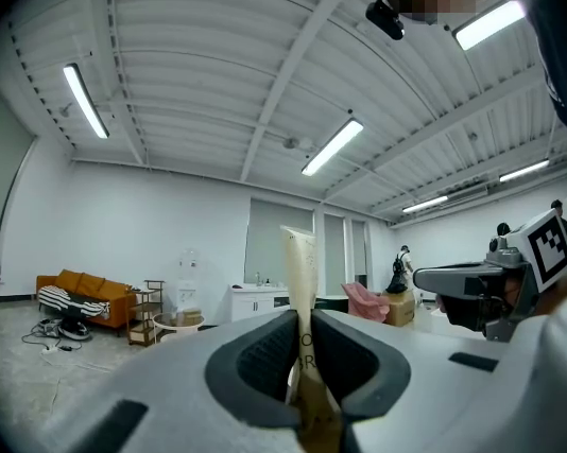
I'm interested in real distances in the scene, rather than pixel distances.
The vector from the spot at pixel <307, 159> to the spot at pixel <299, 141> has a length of 86 cm.
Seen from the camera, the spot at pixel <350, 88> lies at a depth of 134 cm.
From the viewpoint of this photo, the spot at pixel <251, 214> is 326 cm away.
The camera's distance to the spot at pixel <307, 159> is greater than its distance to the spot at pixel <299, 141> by 83 cm.
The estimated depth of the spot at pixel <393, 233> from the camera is 483 cm.
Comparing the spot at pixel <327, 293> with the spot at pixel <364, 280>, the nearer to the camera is the spot at pixel <327, 293>.
